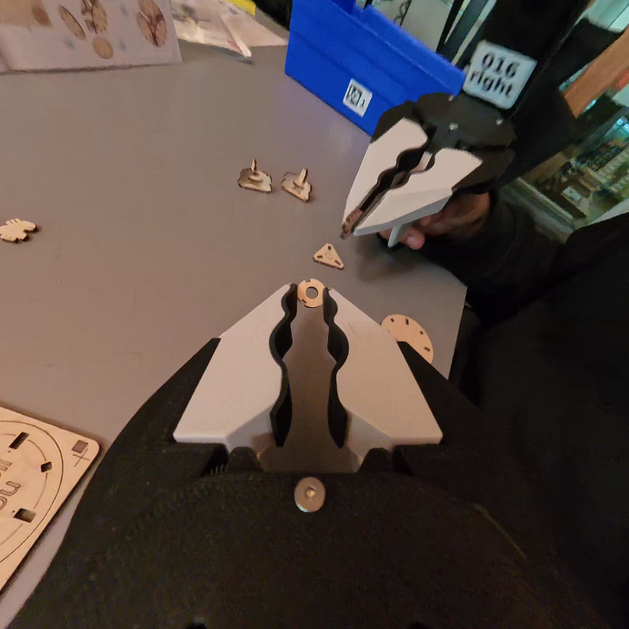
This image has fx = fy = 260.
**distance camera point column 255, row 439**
66mm

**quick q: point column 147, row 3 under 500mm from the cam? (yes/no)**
yes

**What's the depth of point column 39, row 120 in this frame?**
202mm

